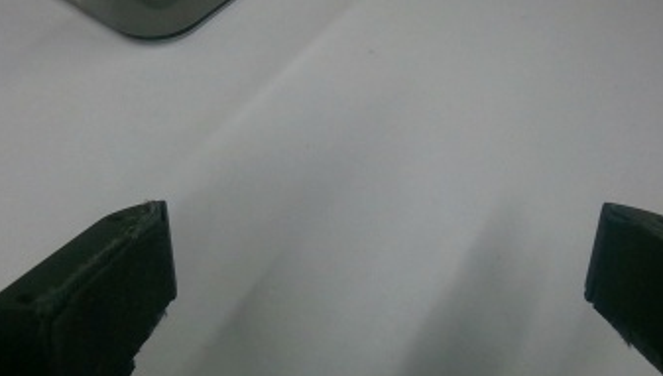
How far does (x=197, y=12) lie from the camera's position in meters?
0.174

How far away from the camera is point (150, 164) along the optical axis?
0.141 meters

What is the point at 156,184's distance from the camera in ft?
0.451

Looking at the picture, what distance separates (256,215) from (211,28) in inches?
3.39

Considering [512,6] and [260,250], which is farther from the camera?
[512,6]

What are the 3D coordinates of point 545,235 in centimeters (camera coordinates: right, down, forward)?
(6.8, 1.5, 13.3)

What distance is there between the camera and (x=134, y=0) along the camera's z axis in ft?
0.580

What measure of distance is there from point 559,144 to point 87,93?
0.558 ft

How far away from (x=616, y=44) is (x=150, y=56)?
0.624ft

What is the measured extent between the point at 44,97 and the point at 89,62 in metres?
0.021

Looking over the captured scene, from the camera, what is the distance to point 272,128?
0.149 meters

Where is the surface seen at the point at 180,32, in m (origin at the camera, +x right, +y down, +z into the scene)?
(-0.059, -0.061, 0.169)

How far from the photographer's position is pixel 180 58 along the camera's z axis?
0.539 feet

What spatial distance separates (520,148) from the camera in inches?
5.85

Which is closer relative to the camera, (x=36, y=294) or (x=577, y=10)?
(x=36, y=294)

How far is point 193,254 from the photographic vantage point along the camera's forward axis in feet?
0.415

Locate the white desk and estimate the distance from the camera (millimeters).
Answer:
(398, 119), 153 millimeters

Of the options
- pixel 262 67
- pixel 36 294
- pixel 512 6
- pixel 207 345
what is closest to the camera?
pixel 36 294
